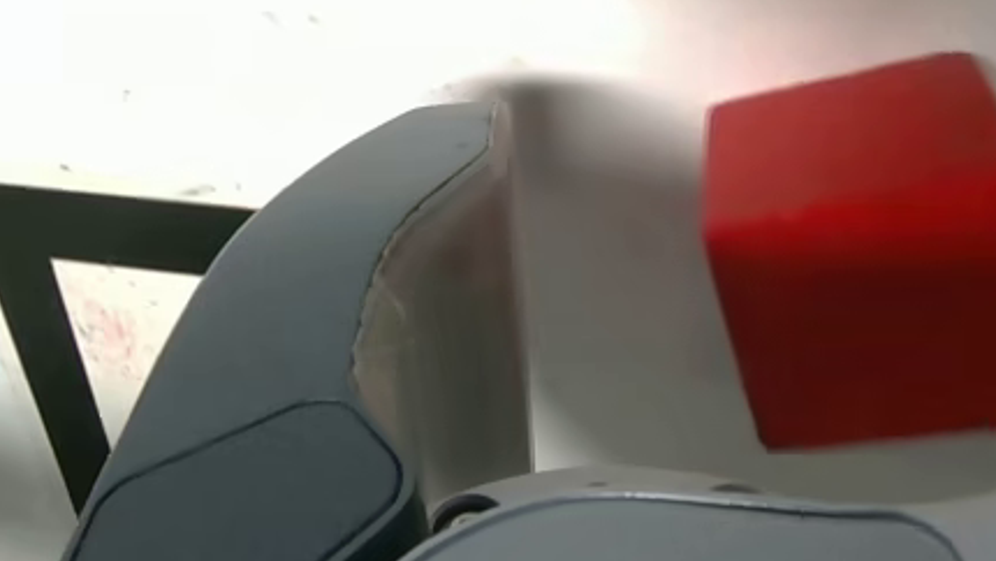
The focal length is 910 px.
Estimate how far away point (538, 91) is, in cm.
15.4
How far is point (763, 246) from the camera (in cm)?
11.4
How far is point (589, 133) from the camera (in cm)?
15.6
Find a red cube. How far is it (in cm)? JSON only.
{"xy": [874, 235], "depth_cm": 11.0}
